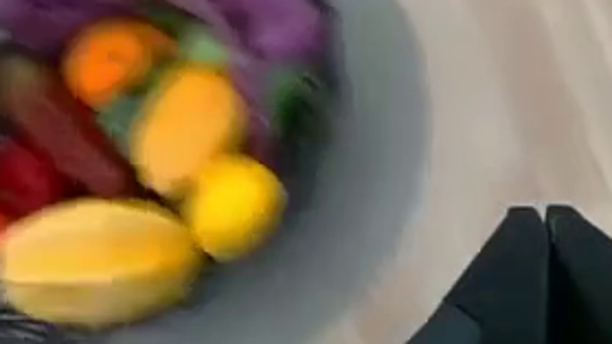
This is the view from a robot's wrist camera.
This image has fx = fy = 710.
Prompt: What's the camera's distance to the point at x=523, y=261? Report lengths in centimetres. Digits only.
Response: 8.0

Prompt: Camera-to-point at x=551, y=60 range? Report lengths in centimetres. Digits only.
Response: 49.7

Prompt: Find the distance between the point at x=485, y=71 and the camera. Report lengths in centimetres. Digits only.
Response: 50.7

